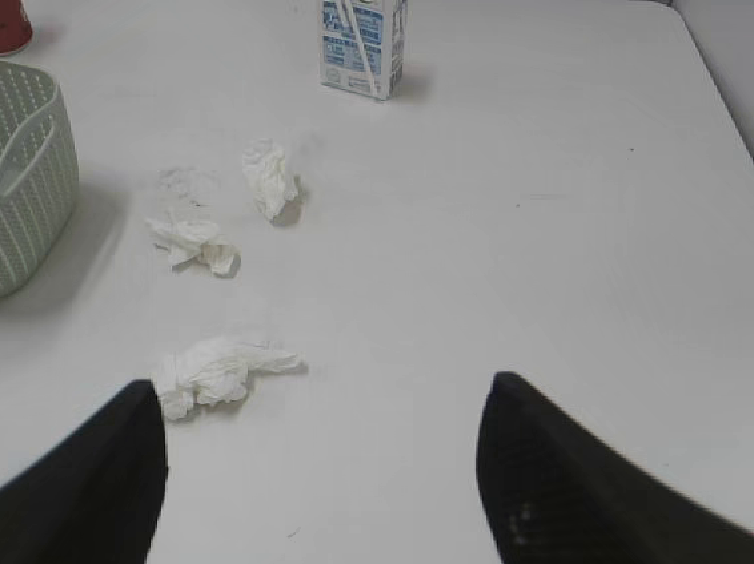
To line the gripper up with the blue-and-white carton at (364, 47), it should move 0.04 m right and 0.04 m up.
Along the tool axis, the blue-and-white carton at (364, 47) sits beyond the tool tip by 0.44 m.
